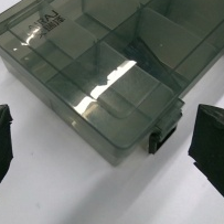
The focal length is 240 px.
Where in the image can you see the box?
[117,52]

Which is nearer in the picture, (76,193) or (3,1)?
(76,193)

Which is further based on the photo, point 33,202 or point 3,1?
point 3,1

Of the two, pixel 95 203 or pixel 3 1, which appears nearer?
pixel 95 203

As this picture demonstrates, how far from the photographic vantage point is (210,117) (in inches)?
3.67

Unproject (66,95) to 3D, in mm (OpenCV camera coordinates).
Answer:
(-27, -10, 142)

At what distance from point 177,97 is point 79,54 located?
2.71 inches

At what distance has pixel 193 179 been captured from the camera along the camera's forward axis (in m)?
0.167

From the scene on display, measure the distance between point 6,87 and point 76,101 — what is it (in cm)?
8.6

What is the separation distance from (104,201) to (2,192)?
68 mm

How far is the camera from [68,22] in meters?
0.174

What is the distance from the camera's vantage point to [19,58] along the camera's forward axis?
154 mm

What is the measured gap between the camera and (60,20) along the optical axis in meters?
0.175

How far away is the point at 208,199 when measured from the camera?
162 millimetres

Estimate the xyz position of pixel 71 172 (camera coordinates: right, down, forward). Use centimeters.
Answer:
(-2.8, 4.2, 16.3)

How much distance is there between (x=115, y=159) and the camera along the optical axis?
15.5cm

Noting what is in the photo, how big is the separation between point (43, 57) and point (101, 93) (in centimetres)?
4.8

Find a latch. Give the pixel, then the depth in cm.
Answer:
(164, 131), 15.2 cm

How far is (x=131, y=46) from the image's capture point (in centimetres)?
20.6
